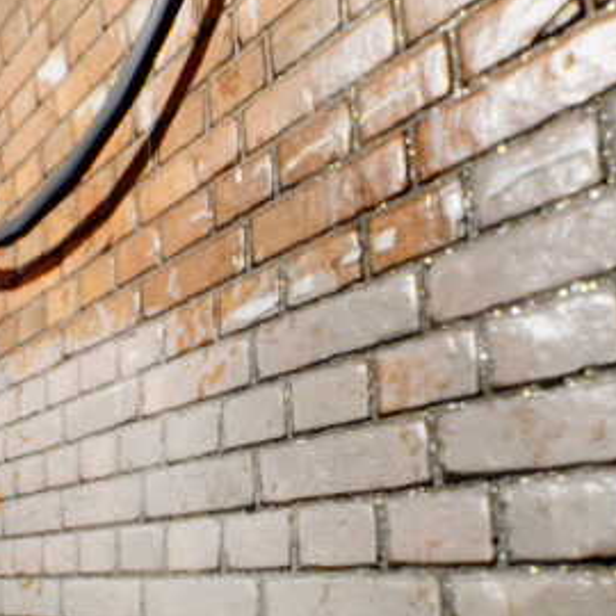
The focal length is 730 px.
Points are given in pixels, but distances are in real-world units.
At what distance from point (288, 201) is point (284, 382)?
0.27 m

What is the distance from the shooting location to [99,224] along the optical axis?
154 centimetres

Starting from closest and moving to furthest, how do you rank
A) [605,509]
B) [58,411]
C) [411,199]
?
[605,509]
[411,199]
[58,411]

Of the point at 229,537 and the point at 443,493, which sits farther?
the point at 229,537

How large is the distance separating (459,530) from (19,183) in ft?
4.92

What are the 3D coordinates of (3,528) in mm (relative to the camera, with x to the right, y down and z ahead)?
(-739, 533, 1642)

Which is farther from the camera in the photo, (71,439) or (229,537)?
(71,439)

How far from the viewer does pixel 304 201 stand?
110cm

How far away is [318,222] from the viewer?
107cm

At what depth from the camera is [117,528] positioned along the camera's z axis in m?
1.29

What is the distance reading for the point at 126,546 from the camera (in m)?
1.26

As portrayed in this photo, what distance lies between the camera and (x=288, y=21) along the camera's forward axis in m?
1.20

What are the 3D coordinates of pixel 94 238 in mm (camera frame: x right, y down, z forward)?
(-452, -136, 1545)

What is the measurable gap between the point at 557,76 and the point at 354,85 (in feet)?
0.99

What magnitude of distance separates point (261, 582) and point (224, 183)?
0.65 m

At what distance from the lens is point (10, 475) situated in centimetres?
166

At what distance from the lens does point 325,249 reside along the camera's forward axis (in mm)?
1054

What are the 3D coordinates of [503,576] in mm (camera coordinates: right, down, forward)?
(204, 286, 753)

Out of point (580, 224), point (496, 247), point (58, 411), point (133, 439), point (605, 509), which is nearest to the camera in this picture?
point (605, 509)

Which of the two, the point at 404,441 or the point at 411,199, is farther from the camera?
the point at 411,199

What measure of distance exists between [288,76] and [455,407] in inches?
23.5

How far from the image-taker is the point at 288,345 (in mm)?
1064

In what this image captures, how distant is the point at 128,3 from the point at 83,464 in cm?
92
